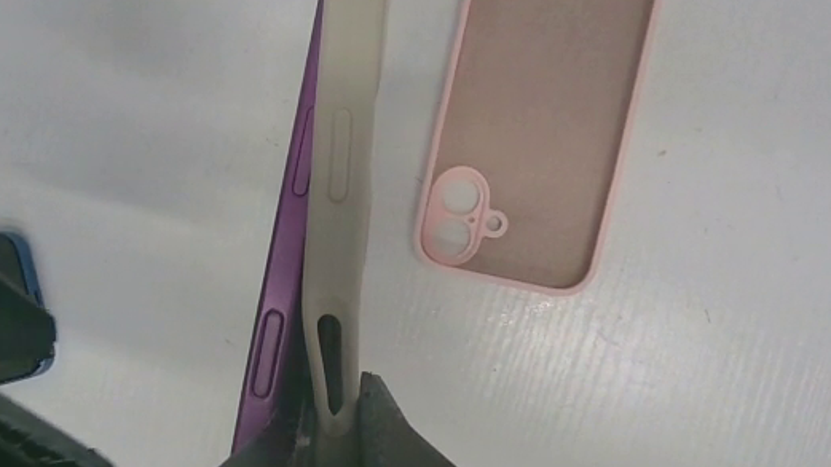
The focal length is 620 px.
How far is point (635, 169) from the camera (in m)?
0.250
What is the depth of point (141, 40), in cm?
28.0
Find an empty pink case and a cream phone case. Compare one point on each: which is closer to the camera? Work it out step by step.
Empty pink case: pixel (543, 101), depth ≈ 25.3 cm
Cream phone case: pixel (350, 131), depth ≈ 10.9 cm
Depths: 10.9 < 25.3
Closer: cream phone case
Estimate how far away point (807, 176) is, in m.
0.241
